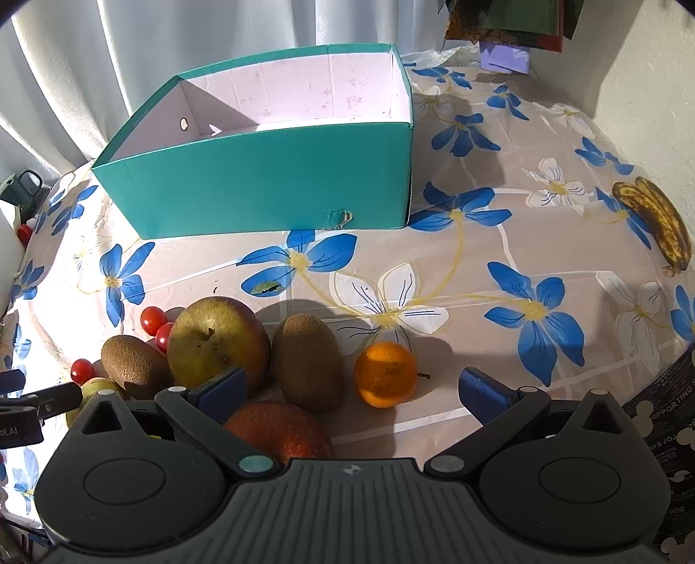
| tangerine pixel | (x=385, y=374) |
| red apple pixel | (x=278, y=429) |
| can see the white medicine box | no |
| camera-to-surface at (x=574, y=330) distance | 225 millimetres |
